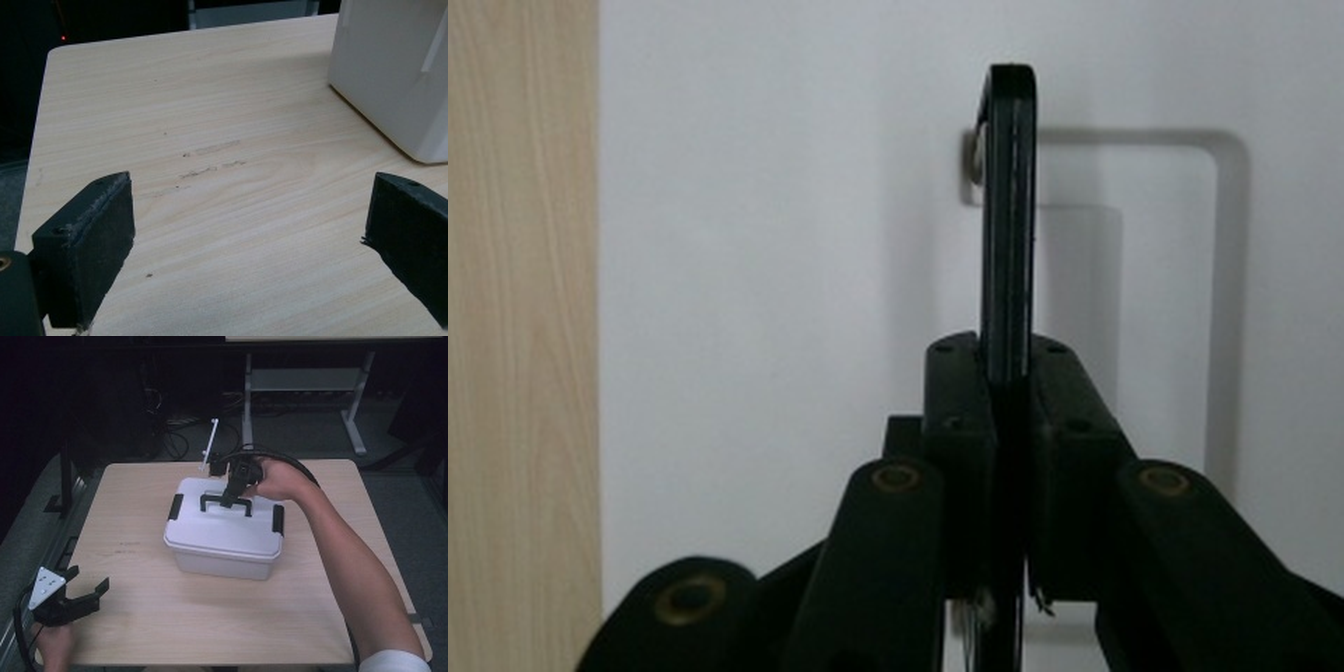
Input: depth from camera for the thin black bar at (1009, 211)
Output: Roughly 8.4 centimeters
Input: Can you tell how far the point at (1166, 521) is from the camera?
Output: Roughly 6.3 centimeters
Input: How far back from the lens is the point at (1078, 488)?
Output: Roughly 7.4 centimeters
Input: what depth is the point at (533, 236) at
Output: Roughly 29.3 centimeters
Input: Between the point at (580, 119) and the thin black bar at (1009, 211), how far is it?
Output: Roughly 27.5 centimeters
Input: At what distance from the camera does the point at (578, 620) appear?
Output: Roughly 29.4 centimeters
